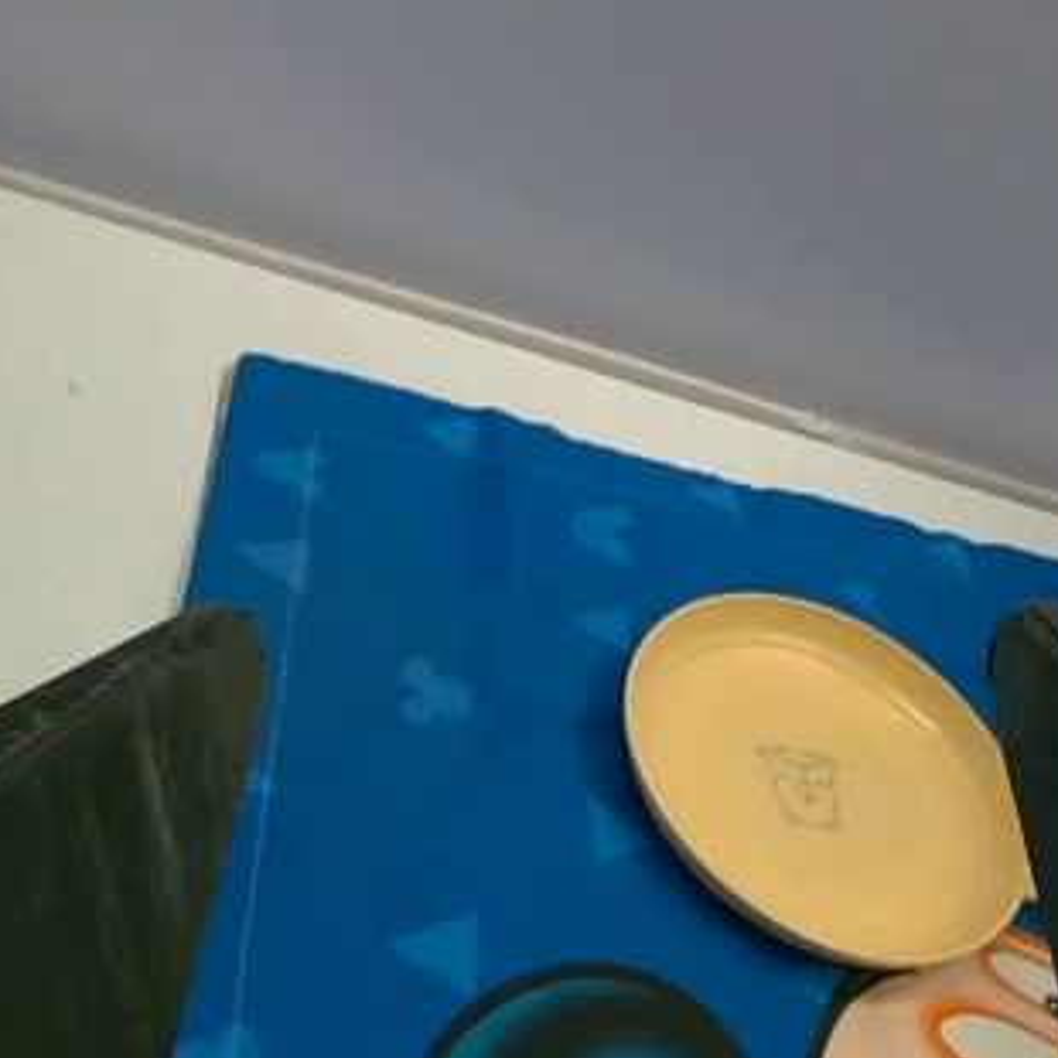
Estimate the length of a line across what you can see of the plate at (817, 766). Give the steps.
Physical size ~ 19.6 cm
Edges: (663, 619), (984, 940)
Apparent size = sqrt((984 - 663)**2 + (940 - 619)**2) = 454 px
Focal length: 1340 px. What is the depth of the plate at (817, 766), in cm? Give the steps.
Depth = focal length * physical size / apparent size = 1340 * 19.6 / 454 = 57.9 cm
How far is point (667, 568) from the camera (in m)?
0.68
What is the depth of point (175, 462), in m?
0.59
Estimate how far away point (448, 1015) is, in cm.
45.4
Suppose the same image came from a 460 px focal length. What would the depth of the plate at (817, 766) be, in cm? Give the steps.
Depth = focal length * physical size / apparent size = 460 * 19.6 / 454 = 19.9 cm
